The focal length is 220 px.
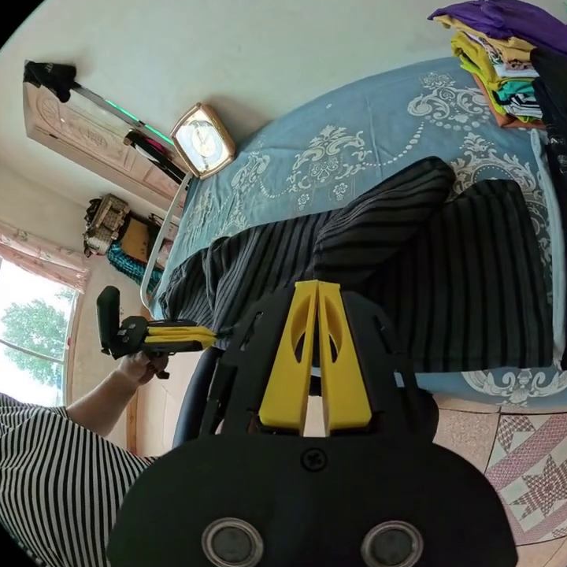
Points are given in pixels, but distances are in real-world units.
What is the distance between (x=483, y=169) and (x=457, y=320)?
0.812 feet

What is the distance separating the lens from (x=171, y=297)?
25.18 inches

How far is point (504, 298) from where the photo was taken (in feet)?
0.551

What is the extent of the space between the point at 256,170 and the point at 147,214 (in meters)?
1.687

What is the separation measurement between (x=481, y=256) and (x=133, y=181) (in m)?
2.112

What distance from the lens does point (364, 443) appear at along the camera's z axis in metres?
0.044

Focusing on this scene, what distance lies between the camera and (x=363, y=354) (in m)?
0.074

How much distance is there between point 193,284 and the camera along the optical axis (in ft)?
2.058

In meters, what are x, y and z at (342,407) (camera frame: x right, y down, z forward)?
(0.017, 0.038, 0.059)

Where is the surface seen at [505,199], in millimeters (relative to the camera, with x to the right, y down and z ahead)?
(280, -114, 178)

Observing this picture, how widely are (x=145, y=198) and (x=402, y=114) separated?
1.906 metres

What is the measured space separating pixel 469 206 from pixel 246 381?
0.318 meters

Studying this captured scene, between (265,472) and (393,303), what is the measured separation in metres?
0.264

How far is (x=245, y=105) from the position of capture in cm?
71.1

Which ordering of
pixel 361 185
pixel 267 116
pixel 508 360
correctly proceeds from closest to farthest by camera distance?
pixel 508 360
pixel 361 185
pixel 267 116

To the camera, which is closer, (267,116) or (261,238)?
(261,238)

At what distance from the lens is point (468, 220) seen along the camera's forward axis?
0.698ft

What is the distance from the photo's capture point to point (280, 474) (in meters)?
0.040

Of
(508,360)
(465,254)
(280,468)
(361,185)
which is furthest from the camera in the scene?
(361,185)

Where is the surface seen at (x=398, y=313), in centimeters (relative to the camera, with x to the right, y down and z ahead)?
(14.4, 3.8, 25.2)

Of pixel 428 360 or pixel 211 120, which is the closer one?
pixel 428 360

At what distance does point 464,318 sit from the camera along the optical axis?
0.643ft

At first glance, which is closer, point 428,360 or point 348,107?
point 428,360
